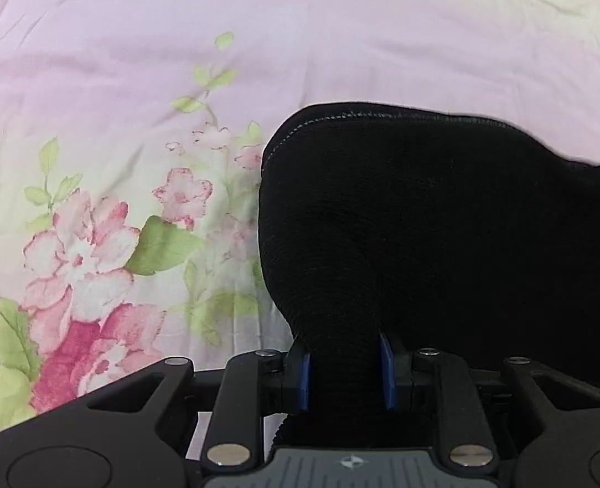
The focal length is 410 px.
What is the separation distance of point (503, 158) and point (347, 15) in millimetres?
213

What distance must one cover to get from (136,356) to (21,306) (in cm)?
6.6

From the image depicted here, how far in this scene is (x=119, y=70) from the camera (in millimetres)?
247

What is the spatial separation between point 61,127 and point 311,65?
17.6 cm

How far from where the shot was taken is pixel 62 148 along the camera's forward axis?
0.212 m

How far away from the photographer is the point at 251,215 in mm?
217

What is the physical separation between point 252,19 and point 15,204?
0.714ft

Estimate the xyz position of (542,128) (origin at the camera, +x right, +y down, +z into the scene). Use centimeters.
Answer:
(19.5, -9.5, 28.6)

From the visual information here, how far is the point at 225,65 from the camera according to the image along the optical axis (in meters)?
0.260

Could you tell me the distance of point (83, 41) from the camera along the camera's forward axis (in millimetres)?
258

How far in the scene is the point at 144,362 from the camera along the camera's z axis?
0.168 metres

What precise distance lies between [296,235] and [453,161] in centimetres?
8.1

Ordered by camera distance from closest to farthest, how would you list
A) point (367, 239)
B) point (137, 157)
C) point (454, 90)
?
point (367, 239), point (137, 157), point (454, 90)

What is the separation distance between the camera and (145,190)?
20.9cm

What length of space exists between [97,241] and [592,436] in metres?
0.208

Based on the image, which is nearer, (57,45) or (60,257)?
(60,257)

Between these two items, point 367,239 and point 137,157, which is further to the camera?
point 137,157

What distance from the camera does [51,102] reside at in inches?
8.96

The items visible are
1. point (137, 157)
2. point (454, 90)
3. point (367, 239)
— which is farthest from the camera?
point (454, 90)

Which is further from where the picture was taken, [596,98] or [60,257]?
[596,98]

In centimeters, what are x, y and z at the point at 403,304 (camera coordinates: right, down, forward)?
(4.1, 2.4, 16.0)

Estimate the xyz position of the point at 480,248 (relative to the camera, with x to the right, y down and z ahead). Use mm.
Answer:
(79, 2, 169)

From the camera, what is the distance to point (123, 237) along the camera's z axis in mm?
194
